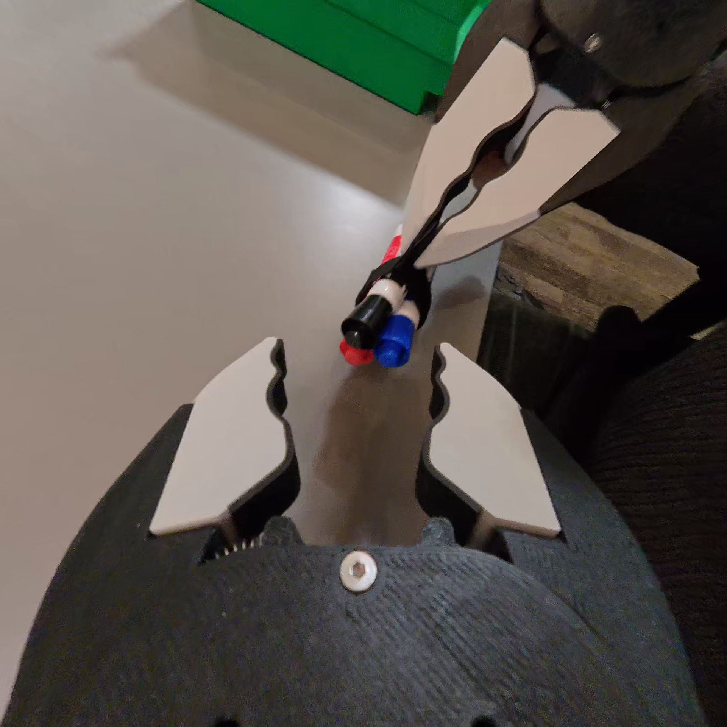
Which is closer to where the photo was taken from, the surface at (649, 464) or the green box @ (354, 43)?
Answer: the surface at (649, 464)
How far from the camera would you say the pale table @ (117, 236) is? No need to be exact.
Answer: 20cm
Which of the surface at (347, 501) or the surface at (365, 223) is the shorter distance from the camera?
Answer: the surface at (347, 501)
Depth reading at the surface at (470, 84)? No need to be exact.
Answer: 13cm
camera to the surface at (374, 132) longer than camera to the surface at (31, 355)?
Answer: yes
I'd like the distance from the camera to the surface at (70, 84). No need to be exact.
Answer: 24cm
